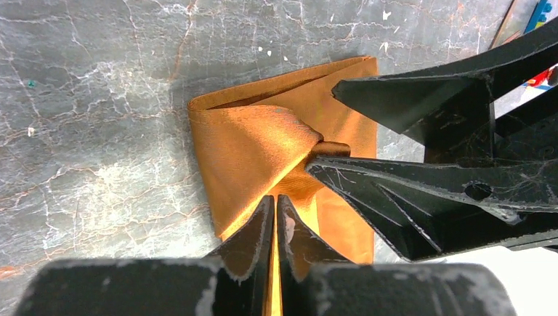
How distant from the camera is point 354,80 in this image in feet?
0.637

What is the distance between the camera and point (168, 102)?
6.08 inches

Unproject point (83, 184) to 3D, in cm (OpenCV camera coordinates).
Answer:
(-8.9, 1.2, 14.2)

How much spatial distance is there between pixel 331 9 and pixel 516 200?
15.3cm

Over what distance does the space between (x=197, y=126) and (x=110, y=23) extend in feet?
0.192

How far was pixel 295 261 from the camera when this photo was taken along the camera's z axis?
7.5cm

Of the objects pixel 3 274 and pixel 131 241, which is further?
pixel 131 241

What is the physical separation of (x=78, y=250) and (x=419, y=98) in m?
0.202

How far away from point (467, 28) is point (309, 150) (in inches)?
12.20

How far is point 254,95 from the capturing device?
18.6 cm

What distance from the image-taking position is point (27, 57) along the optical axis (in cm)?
11.3

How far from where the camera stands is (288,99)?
0.204m

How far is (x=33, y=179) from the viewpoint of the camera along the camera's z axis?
0.128 metres

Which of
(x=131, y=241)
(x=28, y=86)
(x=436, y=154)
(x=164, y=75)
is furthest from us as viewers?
(x=436, y=154)

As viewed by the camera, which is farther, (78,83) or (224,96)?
(224,96)

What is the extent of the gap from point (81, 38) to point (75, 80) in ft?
0.054

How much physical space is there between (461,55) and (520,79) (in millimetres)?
240

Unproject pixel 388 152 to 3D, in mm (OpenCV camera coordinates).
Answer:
(116, -6, 335)

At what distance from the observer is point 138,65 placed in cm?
13.9

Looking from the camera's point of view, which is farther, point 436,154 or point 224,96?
point 436,154

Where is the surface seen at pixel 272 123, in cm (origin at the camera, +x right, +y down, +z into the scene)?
(-0.3, -1.8, 16.7)

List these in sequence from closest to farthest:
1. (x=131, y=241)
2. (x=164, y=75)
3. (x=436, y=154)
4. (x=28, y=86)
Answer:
(x=28, y=86) → (x=164, y=75) → (x=131, y=241) → (x=436, y=154)

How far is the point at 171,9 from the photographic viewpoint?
139mm
